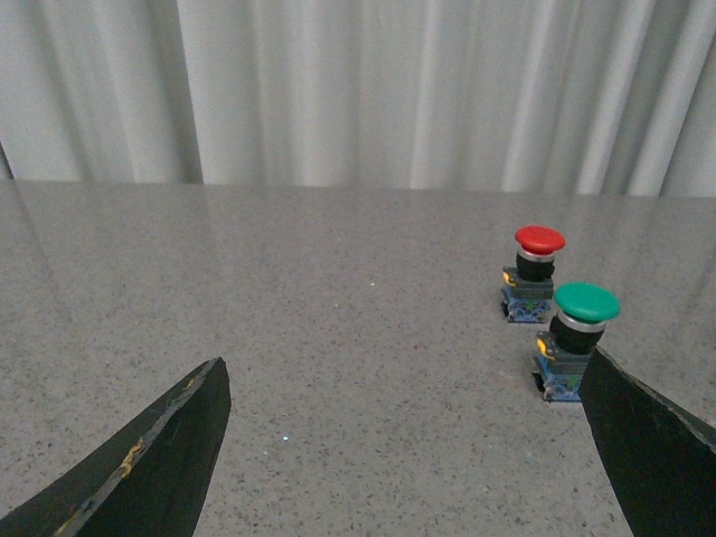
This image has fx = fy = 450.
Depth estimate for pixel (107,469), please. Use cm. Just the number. 6.6
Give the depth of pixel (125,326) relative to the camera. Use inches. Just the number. 14.6
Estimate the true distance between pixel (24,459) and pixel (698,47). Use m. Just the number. 0.807
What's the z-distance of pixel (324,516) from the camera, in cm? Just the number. 22.6
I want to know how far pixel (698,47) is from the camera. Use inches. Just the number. 22.3
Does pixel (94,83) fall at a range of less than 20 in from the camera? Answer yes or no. No
